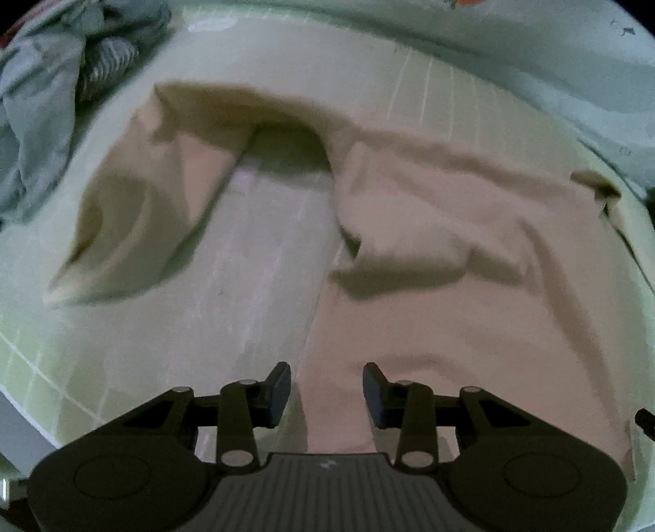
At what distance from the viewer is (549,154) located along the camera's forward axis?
1.024ft

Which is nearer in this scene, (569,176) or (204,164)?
(204,164)

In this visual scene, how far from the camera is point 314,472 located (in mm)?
55

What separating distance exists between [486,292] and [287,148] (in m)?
0.193

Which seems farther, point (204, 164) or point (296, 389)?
point (204, 164)

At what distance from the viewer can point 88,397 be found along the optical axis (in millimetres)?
136

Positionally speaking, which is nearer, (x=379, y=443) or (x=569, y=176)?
(x=379, y=443)

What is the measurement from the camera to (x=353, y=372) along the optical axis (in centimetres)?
16.9

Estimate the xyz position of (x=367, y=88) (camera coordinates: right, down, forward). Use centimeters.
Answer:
(3.9, -23.4, 28.7)

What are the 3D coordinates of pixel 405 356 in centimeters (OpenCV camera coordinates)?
(4.3, 3.6, 17.4)

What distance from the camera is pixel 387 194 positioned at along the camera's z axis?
21.9cm

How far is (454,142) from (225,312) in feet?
0.810

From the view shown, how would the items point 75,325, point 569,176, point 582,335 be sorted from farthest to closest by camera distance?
point 569,176, point 582,335, point 75,325

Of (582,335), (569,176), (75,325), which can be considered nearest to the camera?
(75,325)

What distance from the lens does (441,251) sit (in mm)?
194

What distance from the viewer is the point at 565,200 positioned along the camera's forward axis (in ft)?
0.854

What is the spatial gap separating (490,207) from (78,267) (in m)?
0.332

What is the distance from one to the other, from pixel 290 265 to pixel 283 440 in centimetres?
10.4

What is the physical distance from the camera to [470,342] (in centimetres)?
18.2

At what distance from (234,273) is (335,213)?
82mm

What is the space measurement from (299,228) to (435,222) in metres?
0.096

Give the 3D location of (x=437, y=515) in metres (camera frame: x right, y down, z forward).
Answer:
(0.019, 0.040, 0.042)

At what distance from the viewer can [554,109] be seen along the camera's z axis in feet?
1.189
